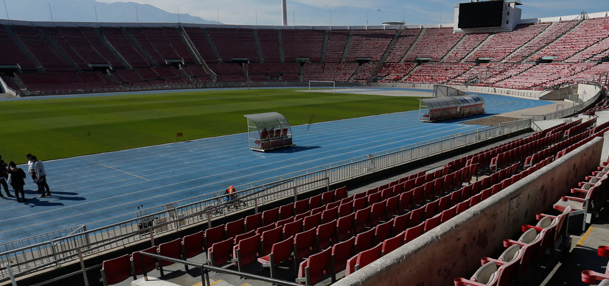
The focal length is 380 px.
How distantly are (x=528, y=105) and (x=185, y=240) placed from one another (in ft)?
131

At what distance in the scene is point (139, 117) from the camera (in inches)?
1297

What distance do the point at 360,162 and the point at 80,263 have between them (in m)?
8.73

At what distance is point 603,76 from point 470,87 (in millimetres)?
17656

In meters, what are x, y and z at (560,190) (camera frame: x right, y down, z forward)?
(5.84, 1.09, 8.08)

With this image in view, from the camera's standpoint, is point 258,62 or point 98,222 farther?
point 258,62

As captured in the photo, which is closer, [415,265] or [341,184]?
[415,265]

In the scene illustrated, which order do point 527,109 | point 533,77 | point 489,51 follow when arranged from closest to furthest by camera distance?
point 527,109 → point 533,77 → point 489,51

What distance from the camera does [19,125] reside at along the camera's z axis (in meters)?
30.1

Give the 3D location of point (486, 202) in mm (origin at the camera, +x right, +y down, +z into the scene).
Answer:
(2911, 954, 5820)

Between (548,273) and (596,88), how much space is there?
129 feet

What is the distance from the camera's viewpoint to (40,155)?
2147cm

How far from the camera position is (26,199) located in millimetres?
15316

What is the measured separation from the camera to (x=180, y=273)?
27.3 ft

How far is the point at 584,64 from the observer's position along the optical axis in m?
49.8

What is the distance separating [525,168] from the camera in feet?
36.7

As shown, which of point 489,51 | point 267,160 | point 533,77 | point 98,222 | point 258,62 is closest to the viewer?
point 98,222

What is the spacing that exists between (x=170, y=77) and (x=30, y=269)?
6512 centimetres

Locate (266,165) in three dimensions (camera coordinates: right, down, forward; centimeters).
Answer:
(-172, 102, 1865)

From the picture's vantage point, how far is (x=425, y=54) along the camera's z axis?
7534 cm

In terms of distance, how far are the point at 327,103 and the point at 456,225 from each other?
121ft

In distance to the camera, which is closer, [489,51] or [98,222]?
[98,222]

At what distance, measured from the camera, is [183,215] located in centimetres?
1028
